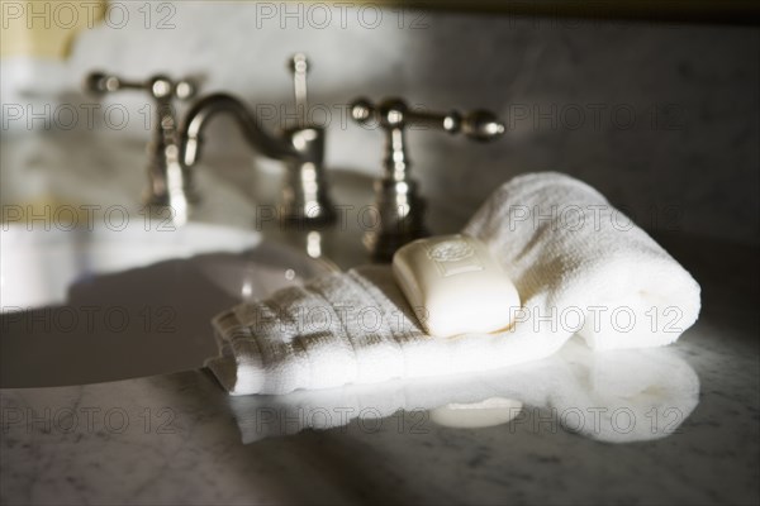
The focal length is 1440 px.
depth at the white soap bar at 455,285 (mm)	869
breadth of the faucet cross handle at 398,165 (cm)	11
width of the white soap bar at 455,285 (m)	0.06
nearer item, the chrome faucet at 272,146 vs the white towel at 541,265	white towel
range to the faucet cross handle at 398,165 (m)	1.08
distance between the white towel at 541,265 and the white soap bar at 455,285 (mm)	62
